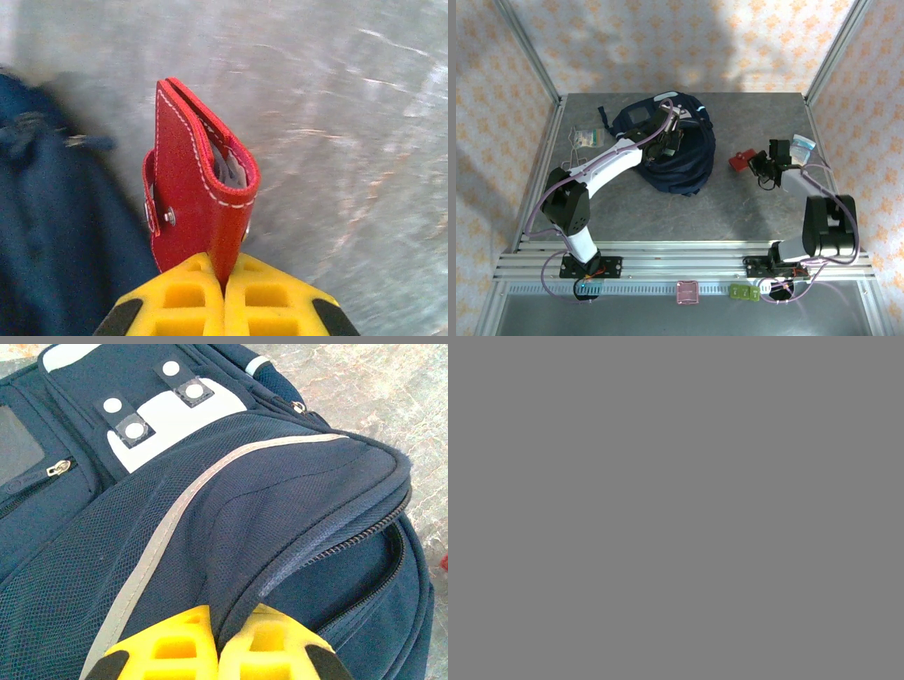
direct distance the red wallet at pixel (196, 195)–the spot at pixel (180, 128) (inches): 1
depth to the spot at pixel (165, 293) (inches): 3
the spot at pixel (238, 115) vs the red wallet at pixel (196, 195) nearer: red wallet at pixel (196, 195)
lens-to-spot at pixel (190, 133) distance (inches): 3
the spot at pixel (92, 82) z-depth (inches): 10
